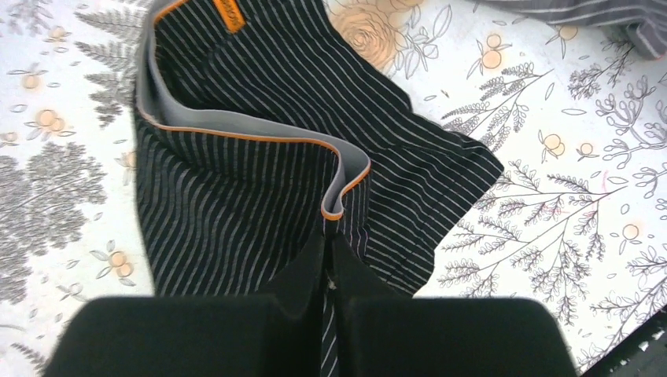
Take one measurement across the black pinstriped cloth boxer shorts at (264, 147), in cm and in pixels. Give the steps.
Actual span: about 18.9 cm
Endpoints: (137, 148), (485, 146)
Span in pixels = sqrt((485 - 137)^2 + (148 - 146)^2) = 348 px
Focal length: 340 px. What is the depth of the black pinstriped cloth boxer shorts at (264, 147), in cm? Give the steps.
Depth = focal length * actual span / span in pixels = 340 * 18.9 / 348 = 18.5 cm
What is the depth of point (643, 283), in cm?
19.6
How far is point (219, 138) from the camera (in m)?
0.166
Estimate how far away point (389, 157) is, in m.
0.190
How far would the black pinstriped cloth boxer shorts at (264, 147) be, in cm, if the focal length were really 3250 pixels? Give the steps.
Depth = focal length * actual span / span in pixels = 3250 * 18.9 / 348 = 176.5 cm
